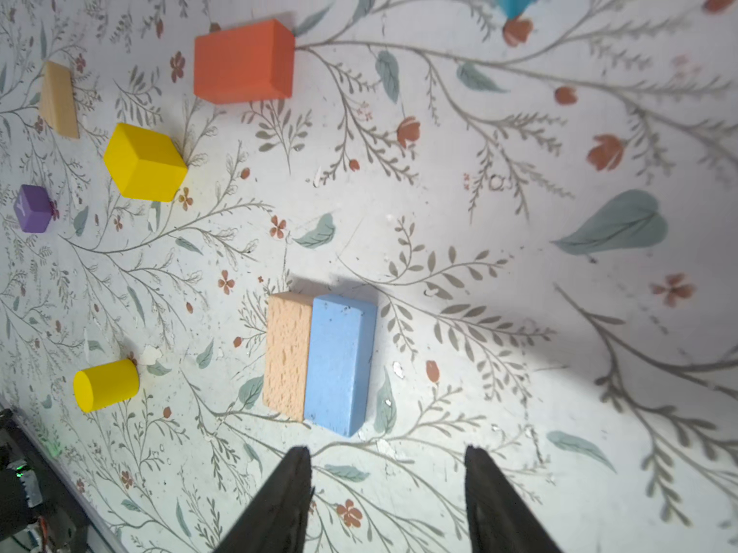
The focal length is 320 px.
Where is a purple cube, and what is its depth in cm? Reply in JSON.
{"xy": [33, 208], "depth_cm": 29.2}
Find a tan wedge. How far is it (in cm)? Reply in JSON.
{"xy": [58, 100], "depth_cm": 26.2}
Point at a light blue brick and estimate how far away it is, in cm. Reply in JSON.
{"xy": [341, 361], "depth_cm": 15.4}
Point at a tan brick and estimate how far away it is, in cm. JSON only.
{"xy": [285, 356], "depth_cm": 16.9}
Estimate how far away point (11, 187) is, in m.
0.341
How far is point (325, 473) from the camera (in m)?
0.183
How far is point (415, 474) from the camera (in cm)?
15.8
